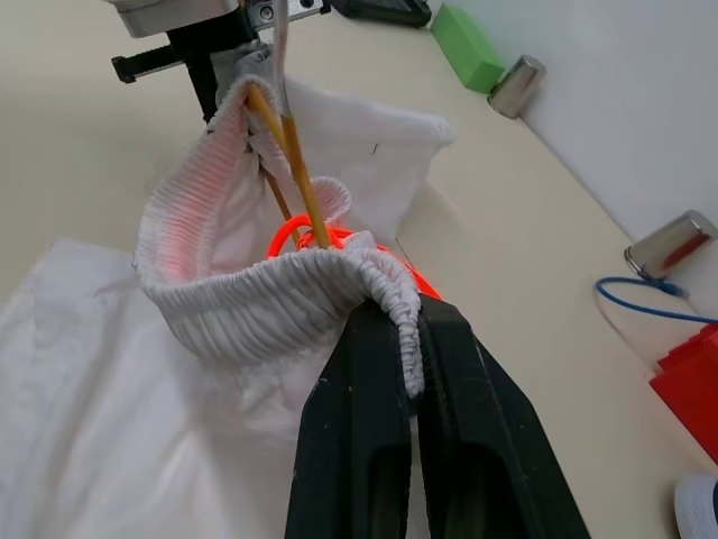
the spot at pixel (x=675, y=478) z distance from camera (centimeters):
35.6
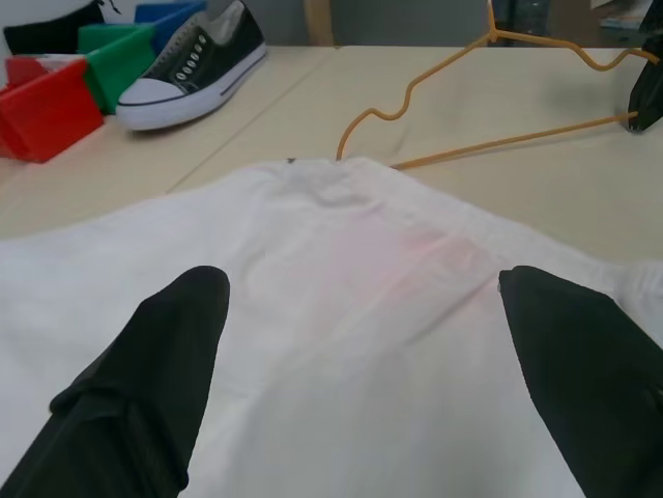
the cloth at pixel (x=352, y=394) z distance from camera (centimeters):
19.4
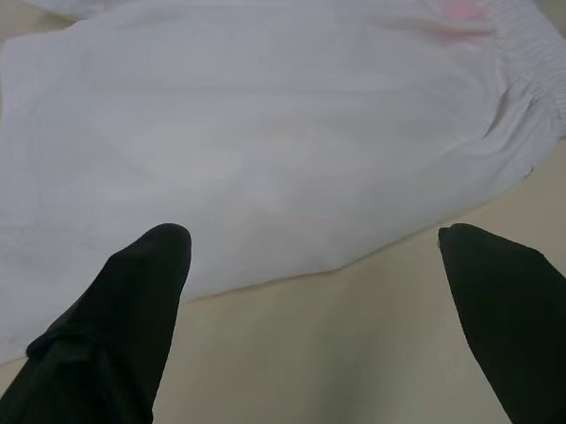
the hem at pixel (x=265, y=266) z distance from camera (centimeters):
18.6
